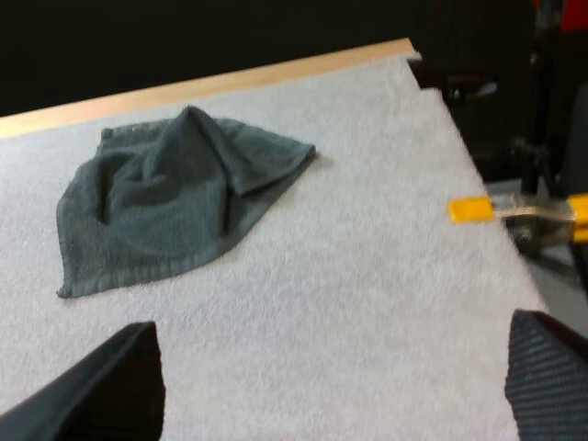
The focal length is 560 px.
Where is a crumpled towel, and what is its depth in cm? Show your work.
Position in the image: (166, 197)
Endpoints: (57, 224), (315, 155)
Size in pixels = sqrt((315 - 57)**2 + (224 - 155)**2) = 267 px
True size ~ 24.7 cm
Distance = focal length * true size / size in pixels = 560 * 24.7 / 267 = 51.8 cm
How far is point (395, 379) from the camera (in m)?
0.366
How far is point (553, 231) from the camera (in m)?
0.464
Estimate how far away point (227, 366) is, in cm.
39.8
